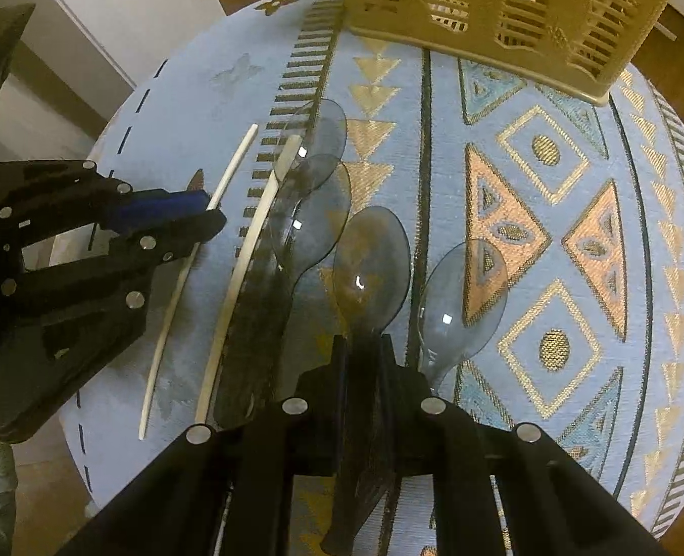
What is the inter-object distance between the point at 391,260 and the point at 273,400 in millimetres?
83

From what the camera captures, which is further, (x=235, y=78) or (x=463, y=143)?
(x=235, y=78)

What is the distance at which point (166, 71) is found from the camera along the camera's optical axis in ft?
0.66

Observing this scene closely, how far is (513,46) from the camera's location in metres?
0.12

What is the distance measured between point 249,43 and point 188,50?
7.5 cm

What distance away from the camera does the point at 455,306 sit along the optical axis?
125mm

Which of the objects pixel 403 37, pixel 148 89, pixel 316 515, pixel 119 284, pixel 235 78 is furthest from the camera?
pixel 148 89

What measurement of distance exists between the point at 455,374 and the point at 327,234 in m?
0.08

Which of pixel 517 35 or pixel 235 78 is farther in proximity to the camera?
pixel 235 78

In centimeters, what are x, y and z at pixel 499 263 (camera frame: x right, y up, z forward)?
(6.9, 0.6, 12.4)

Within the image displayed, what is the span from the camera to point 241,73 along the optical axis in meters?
0.18

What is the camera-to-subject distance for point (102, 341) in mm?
76

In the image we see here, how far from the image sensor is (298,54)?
0.17 metres

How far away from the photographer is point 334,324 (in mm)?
134

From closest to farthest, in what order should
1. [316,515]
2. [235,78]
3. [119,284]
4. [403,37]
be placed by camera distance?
[119,284] → [316,515] → [403,37] → [235,78]

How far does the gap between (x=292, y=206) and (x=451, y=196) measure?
0.250 ft

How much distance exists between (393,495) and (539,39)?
0.806 ft

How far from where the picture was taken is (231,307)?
0.14 metres

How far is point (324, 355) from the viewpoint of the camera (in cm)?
13.3

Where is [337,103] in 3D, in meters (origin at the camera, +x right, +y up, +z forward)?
(-0.004, 0.097, 0.155)

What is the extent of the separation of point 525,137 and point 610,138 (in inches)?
2.59

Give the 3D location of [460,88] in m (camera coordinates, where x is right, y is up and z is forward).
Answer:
(0.065, 0.107, 0.142)
